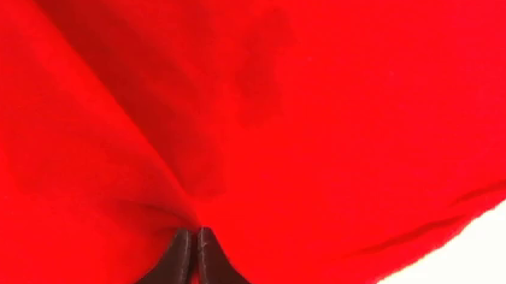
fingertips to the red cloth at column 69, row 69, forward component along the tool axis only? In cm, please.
5.3 cm.
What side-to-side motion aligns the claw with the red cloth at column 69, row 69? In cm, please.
Left: 4.4 cm.
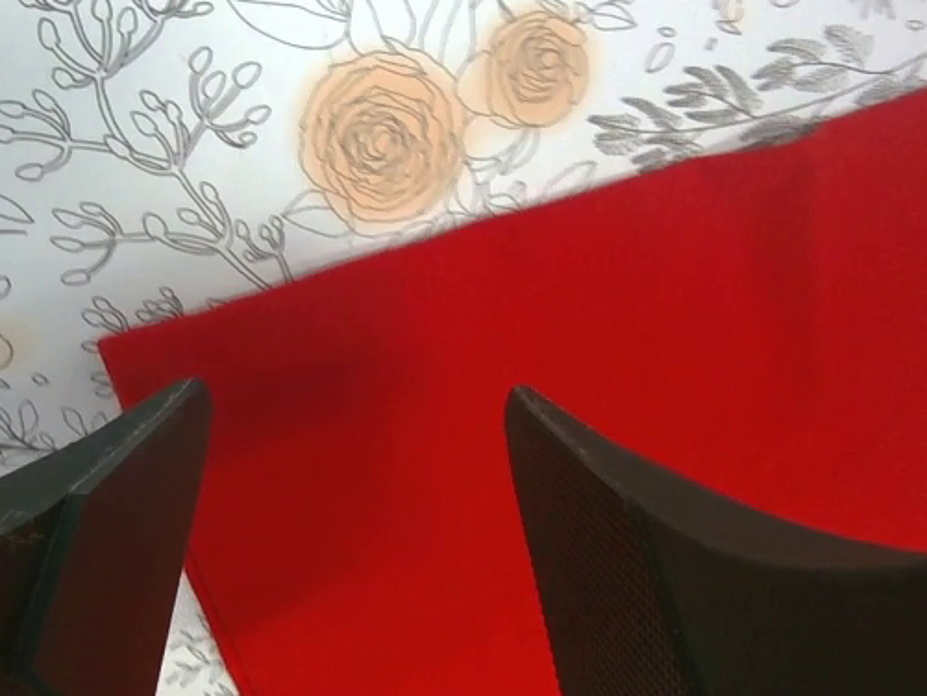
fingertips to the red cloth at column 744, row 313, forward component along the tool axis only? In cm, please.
5.0 cm.
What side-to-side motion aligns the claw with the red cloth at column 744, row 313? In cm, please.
Right: 11.1 cm.
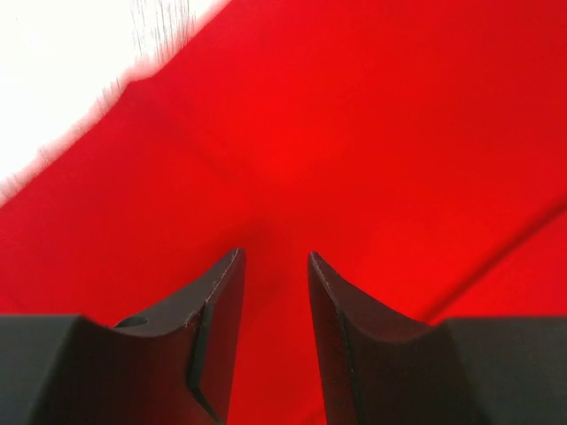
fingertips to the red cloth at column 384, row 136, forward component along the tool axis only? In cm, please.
8.5 cm.
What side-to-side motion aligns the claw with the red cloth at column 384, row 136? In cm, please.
Right: 6.5 cm.
